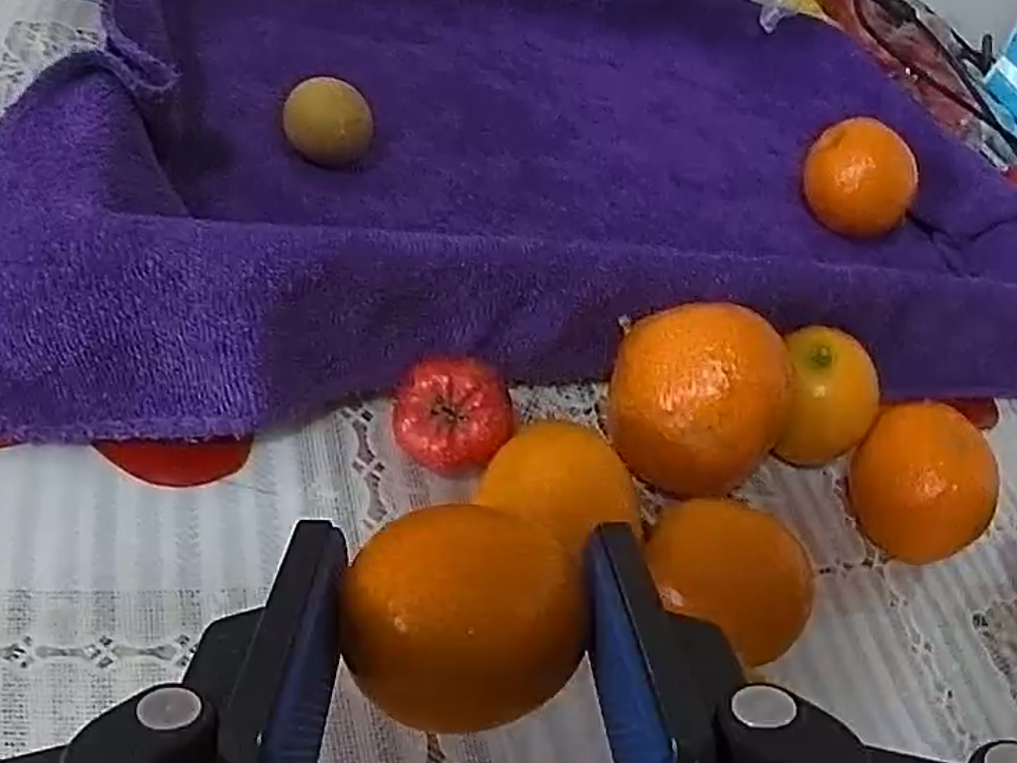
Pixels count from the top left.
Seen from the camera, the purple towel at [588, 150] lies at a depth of 28.1 centimeters.
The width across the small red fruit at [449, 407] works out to 2.4 centimeters.
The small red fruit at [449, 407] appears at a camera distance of 16.7 centimeters.
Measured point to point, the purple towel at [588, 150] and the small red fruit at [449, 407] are 14.4 centimeters apart.
